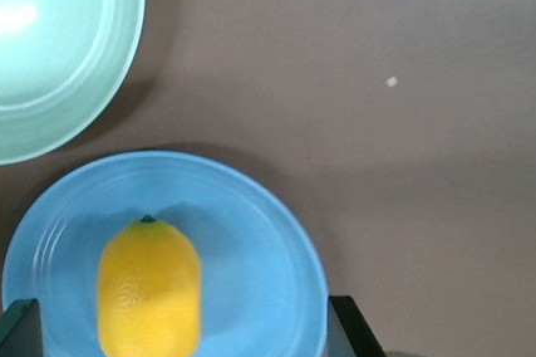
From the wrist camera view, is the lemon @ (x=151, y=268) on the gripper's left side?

Yes

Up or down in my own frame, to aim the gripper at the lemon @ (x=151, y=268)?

Down

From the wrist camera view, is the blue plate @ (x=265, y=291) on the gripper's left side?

No

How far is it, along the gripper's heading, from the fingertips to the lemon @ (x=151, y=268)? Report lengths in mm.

89 mm

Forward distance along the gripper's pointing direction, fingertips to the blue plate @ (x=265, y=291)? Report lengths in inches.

5.0 in

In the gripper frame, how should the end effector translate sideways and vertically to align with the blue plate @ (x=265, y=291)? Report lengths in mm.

42 mm to the right, 54 mm down

